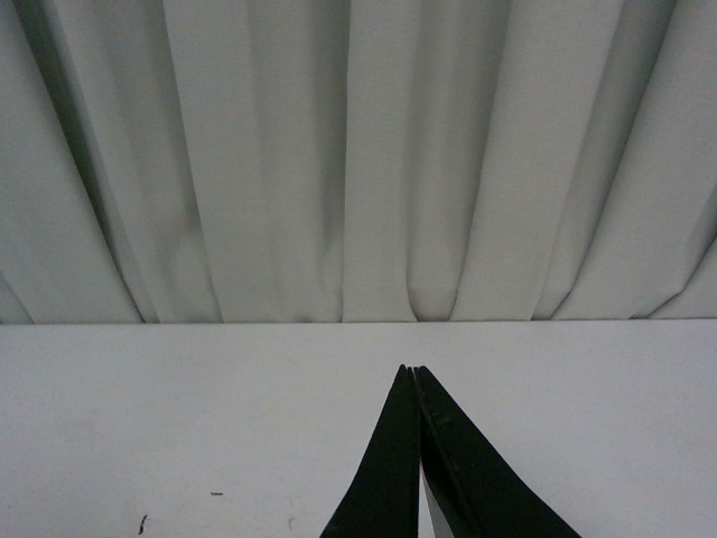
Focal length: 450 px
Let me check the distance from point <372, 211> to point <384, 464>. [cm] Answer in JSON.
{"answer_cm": 35.6}

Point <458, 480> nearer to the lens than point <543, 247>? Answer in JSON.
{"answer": true}

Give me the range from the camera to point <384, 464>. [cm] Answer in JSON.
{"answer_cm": 6.9}

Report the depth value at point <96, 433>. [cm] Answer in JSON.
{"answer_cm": 39.7}

